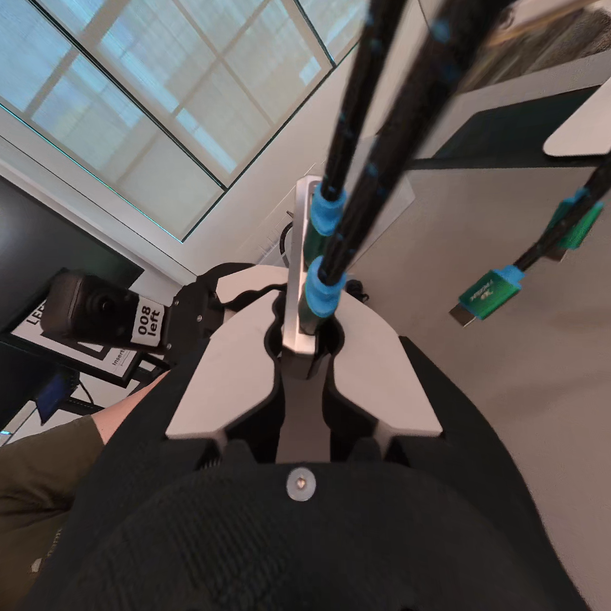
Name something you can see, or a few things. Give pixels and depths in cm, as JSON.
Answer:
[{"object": "switch", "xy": [294, 297], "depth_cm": 10.3}, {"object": "loose green plug", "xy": [486, 297], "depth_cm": 13.7}]

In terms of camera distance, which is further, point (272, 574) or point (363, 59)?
point (363, 59)

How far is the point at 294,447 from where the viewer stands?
0.916ft

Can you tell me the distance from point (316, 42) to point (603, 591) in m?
3.35

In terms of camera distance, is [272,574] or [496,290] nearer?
[272,574]

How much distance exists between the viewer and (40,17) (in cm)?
181.5

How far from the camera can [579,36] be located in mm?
1499

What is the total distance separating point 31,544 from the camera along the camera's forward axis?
0.29 meters

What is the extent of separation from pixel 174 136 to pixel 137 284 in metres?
1.38

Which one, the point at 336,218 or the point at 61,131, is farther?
the point at 61,131

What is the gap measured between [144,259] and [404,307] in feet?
8.52

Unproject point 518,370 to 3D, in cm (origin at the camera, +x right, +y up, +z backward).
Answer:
(15.5, -4.8, -18.6)

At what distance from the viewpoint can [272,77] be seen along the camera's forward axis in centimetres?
234.4

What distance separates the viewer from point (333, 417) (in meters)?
0.07

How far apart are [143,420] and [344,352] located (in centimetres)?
6.1

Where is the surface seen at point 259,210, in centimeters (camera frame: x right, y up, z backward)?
(-48.7, 100.9, -271.4)

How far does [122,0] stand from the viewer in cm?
189.9

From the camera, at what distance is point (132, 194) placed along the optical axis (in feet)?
7.84
